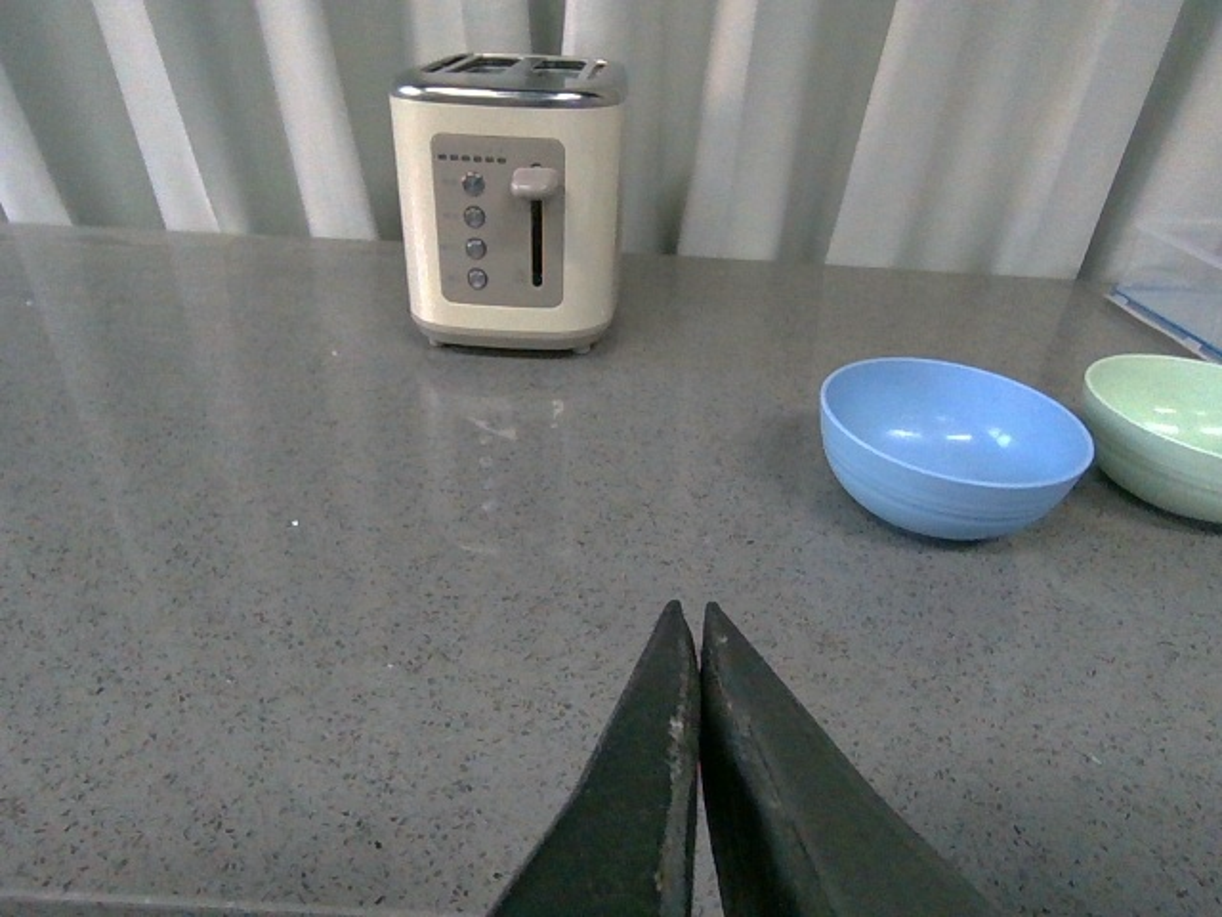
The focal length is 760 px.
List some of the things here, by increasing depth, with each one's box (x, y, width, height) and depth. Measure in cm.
1. blue bowl: [821, 357, 273, 184]; 44.2 cm
2. light green bowl: [1083, 353, 139, 170]; 47.4 cm
3. cream toaster: [390, 53, 236, 299]; 47.7 cm
4. clear plastic container: [1111, 220, 111, 141]; 67.3 cm

